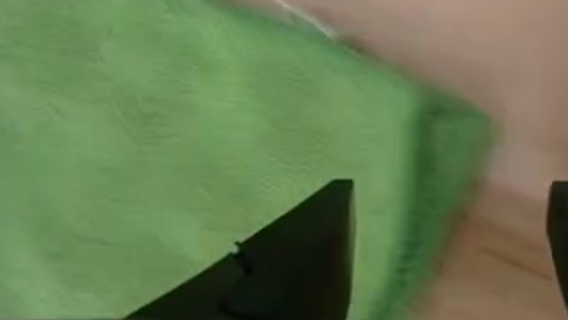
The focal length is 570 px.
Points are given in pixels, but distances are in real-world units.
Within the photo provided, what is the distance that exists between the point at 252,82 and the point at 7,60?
0.091 m

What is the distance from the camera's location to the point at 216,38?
15.5cm

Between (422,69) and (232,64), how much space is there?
51mm

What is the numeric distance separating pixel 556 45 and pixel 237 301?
8.6 centimetres

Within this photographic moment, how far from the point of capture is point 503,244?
0.117 meters

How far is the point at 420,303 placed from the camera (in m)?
0.127

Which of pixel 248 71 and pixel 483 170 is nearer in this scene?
pixel 483 170

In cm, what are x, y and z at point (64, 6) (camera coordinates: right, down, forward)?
(-6.4, -4.6, 18.2)

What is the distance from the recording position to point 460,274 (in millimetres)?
122

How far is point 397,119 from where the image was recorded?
12.4 centimetres

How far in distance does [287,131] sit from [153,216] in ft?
0.154

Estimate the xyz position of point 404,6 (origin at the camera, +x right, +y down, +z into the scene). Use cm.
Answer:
(2.8, -3.6, 12.9)

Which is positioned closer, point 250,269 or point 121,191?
point 250,269

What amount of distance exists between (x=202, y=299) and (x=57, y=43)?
141mm

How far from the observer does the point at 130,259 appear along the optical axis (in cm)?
16.9

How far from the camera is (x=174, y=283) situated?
0.161 meters

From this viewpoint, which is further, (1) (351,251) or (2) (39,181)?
(2) (39,181)

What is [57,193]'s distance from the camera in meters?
0.185

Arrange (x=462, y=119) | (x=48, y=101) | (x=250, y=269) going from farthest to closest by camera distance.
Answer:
(x=48, y=101)
(x=462, y=119)
(x=250, y=269)

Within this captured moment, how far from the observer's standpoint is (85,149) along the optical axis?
0.180 m

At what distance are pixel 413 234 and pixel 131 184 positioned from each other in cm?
8.3

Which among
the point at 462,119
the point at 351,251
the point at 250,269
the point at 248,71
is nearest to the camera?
the point at 250,269

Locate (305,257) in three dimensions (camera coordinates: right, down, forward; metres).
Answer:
(0.003, 0.012, 0.075)
